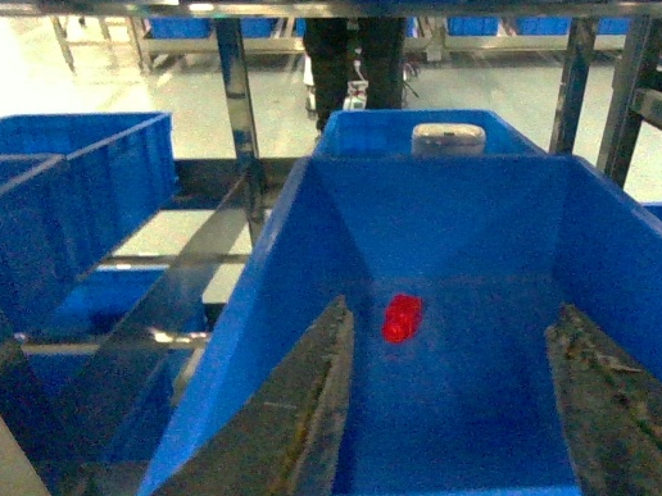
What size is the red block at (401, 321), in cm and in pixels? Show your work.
True size ≈ 5.6 cm
Edge pixels: (398, 343), (406, 295)
Size in the image = √((406 − 398)² + (343 − 295)²) = 49 px
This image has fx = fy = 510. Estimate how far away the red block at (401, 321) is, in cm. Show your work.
Distance from the camera = focal length × true size ÷ size in the image = 510 × 5.6 ÷ 49 = 58.3 cm
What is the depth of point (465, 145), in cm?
90.0
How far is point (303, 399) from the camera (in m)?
0.071
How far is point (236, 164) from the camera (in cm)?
106.3
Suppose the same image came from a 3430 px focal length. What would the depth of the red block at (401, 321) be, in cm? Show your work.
Distance from the camera = focal length × true size ÷ size in the image = 3430 × 5.6 ÷ 49 = 392.0 cm
